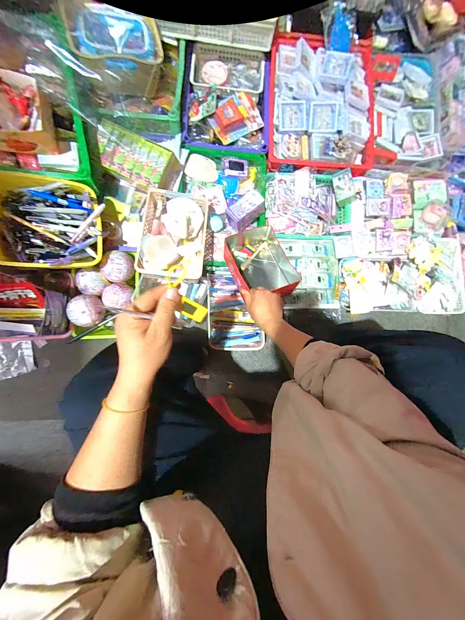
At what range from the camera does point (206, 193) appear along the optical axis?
0.707 meters

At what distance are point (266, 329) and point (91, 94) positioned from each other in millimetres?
780

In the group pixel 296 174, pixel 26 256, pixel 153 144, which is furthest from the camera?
pixel 296 174

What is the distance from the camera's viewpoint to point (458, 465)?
0.187 metres

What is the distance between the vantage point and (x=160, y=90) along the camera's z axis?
71.4 centimetres

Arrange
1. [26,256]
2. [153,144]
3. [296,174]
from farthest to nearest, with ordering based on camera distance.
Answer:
[296,174] > [153,144] > [26,256]

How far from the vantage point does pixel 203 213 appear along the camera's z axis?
0.654m

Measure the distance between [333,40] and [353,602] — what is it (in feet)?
4.104

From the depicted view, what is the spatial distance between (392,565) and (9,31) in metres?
1.207

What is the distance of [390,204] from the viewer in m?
0.750

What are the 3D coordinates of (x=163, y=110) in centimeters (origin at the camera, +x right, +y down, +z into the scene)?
(-21.3, -61.3, 67.8)

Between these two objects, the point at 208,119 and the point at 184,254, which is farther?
the point at 208,119

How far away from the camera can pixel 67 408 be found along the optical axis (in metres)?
0.304

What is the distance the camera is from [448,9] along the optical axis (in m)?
0.850

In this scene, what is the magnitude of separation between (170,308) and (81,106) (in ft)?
2.352

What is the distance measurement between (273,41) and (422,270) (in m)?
0.915

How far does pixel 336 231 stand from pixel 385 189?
234 mm

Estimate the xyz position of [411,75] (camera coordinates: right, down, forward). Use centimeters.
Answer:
(65.6, -85.9, 80.7)

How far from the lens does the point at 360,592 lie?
0.473ft

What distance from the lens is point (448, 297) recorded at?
74.2 centimetres

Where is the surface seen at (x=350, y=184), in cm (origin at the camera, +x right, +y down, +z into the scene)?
(38.1, -40.7, 71.4)

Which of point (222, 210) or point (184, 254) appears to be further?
point (222, 210)

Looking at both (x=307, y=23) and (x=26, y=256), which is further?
(x=307, y=23)
